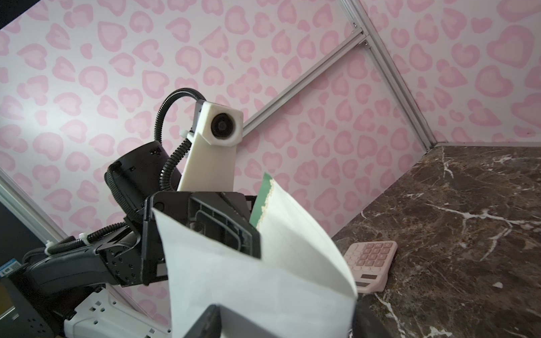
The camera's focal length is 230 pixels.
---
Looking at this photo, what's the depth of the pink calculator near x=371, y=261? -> around 17.6 in
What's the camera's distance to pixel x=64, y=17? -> around 24.6 in
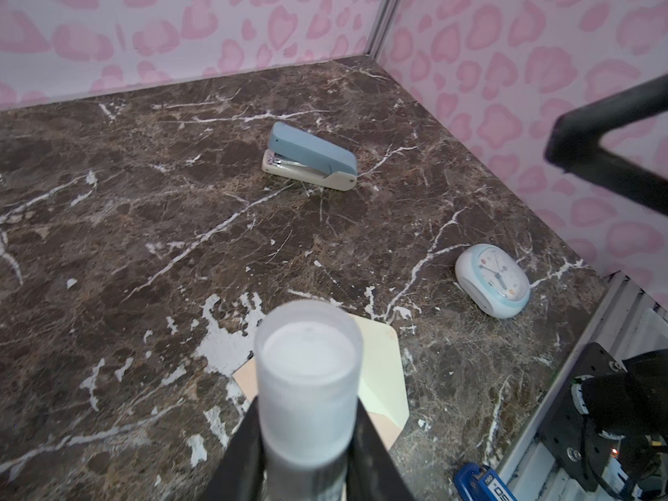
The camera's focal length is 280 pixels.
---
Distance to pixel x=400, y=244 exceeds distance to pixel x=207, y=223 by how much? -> around 3.6 in
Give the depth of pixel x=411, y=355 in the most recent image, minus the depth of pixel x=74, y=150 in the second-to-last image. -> -11.3 in
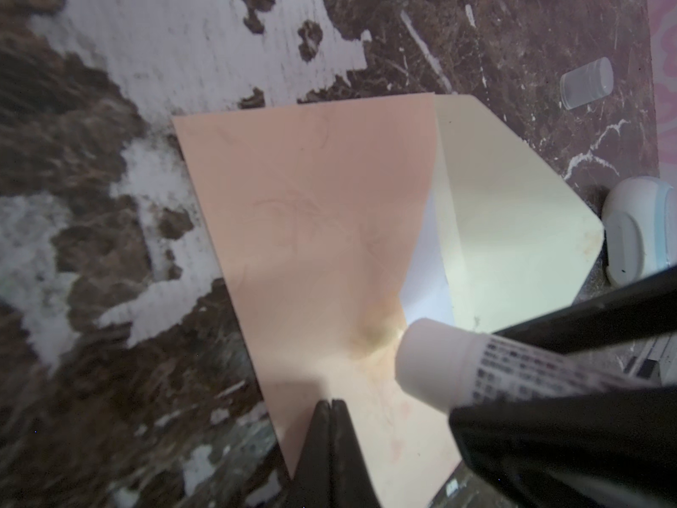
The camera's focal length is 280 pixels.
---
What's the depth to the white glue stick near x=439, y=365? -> around 3.1 in
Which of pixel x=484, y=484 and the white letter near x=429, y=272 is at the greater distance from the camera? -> pixel x=484, y=484
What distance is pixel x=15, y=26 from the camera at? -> around 2.3 in
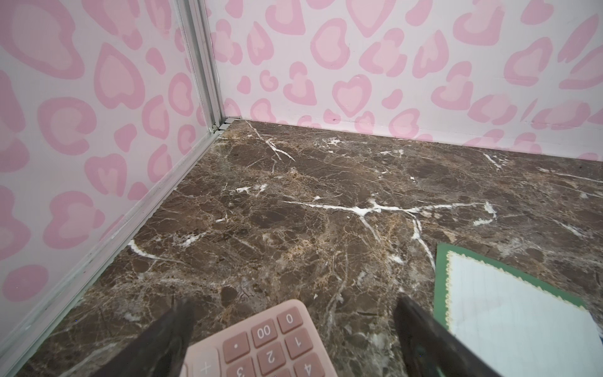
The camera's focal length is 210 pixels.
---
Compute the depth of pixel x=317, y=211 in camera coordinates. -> around 10.6 in
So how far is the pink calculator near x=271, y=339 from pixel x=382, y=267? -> around 5.0 in
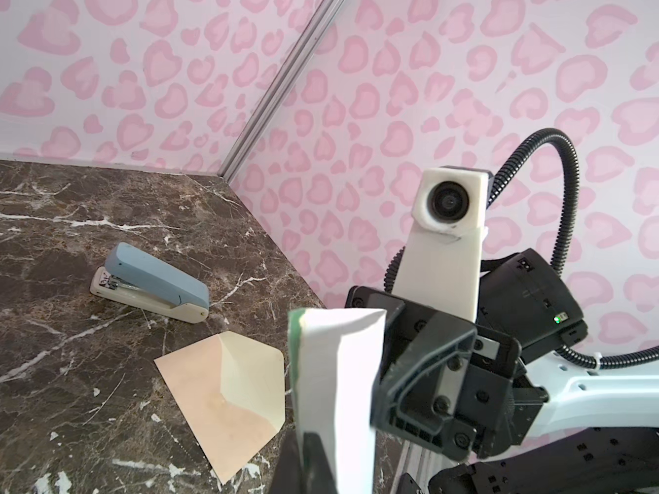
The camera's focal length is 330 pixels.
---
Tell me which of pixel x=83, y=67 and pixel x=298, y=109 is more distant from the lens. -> pixel x=298, y=109
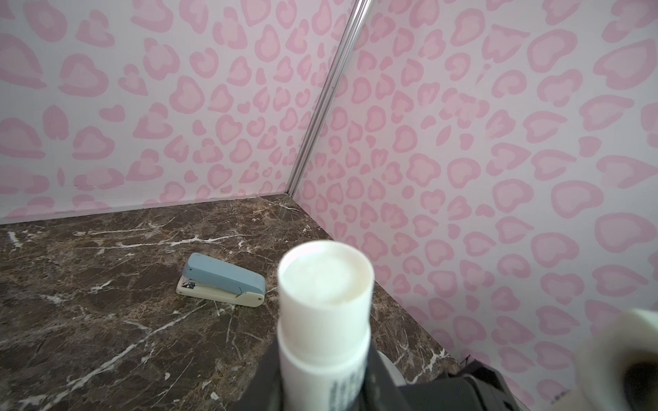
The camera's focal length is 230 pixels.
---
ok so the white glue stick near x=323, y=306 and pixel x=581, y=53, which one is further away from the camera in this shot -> pixel x=581, y=53
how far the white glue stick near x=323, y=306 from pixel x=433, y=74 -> around 27.5 in
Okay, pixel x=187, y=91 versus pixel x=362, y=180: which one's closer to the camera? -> pixel x=187, y=91
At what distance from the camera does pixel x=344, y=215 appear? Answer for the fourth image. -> around 10.5 in
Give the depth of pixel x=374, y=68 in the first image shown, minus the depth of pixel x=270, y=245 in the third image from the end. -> 18.1 in
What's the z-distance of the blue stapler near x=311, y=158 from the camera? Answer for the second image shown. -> around 16.5 in
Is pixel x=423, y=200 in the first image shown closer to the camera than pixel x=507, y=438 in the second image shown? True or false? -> false
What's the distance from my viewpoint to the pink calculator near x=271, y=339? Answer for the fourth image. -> around 6.2 in
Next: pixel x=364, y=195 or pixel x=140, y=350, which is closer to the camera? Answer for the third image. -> pixel x=140, y=350
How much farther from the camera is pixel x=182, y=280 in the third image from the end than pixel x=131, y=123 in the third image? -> 5.3 in
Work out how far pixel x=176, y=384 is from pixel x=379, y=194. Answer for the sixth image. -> around 23.9 in
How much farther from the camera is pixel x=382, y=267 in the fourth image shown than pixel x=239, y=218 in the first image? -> 2.8 in
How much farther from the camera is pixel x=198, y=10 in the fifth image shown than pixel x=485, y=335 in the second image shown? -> 4.9 in
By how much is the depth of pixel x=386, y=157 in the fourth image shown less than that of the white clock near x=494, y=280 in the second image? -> 2.4 in
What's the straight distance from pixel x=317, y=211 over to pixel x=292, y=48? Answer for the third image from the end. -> around 11.6 in
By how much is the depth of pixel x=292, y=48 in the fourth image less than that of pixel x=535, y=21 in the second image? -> 6.5 in
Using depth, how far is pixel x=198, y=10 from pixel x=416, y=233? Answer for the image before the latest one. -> around 22.2 in
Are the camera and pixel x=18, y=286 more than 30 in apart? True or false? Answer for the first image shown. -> false
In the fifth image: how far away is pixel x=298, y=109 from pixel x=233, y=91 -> around 6.4 in
